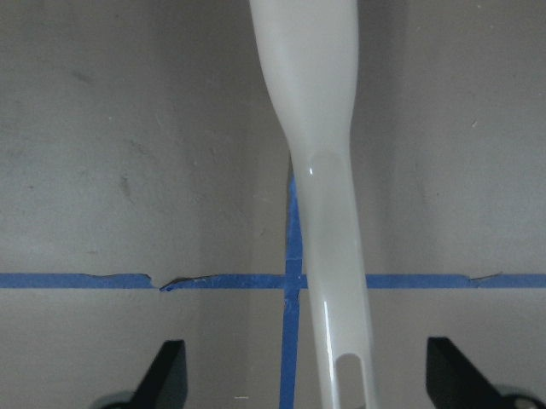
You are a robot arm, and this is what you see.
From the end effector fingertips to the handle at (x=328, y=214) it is 5.6 cm.
